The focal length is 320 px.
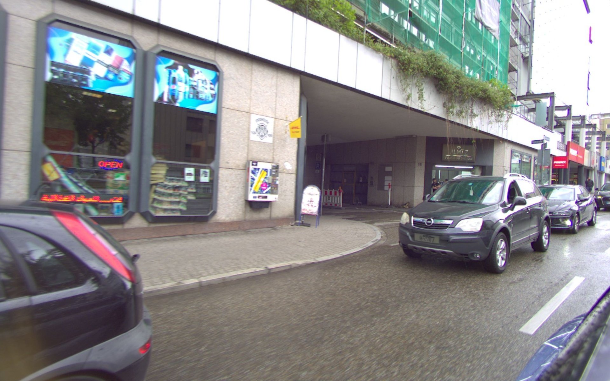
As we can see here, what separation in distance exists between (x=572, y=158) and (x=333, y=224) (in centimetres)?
2820

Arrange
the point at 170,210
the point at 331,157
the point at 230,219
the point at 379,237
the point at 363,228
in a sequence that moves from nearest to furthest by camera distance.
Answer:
the point at 170,210 → the point at 230,219 → the point at 379,237 → the point at 363,228 → the point at 331,157

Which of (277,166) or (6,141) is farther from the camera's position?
(277,166)

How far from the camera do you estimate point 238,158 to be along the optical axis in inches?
331

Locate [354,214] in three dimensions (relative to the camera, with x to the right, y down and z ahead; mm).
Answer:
(2495, 1253, 14808)

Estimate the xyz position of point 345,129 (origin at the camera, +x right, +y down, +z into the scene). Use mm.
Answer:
(2682, -3302, 18901)

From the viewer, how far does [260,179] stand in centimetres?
853

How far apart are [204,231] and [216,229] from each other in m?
0.31

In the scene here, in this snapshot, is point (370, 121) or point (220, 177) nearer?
point (220, 177)

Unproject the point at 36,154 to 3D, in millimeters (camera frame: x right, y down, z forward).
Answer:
(-4885, -576, 5824)

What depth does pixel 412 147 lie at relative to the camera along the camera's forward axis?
62.8ft

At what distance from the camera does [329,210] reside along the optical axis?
17.0 m

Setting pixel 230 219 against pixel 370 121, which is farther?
pixel 370 121

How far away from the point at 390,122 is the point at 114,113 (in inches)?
514

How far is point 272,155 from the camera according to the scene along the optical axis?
9.04 m

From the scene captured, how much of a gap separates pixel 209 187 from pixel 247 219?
1.37m

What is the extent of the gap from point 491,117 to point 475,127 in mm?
2335

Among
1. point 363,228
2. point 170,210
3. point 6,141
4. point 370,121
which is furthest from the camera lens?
point 370,121

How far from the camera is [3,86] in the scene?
18.5 feet

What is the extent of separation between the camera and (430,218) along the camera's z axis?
5647mm

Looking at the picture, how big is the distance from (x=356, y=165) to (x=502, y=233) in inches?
684

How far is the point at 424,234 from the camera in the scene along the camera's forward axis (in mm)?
5607

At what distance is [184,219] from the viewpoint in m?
7.55
